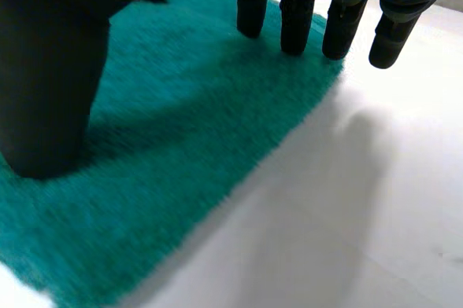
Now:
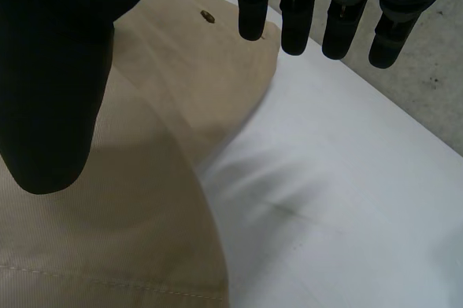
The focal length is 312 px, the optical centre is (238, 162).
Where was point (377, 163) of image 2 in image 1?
out of view
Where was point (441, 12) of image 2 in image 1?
out of view
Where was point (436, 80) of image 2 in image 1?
out of view
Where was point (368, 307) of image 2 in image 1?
out of view
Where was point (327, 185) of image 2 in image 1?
out of view
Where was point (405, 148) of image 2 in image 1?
out of view
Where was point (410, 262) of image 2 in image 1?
out of view
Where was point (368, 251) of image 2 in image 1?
out of view
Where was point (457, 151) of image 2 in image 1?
out of view
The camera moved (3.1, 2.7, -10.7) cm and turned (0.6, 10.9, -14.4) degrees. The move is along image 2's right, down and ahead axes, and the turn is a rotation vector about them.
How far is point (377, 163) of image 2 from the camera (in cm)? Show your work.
Same point in image 1: out of view, so can't triangulate
Depth ≈ 38.2 cm
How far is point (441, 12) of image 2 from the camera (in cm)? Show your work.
Same point in image 1: out of view, so can't triangulate
Depth ≈ 55.0 cm
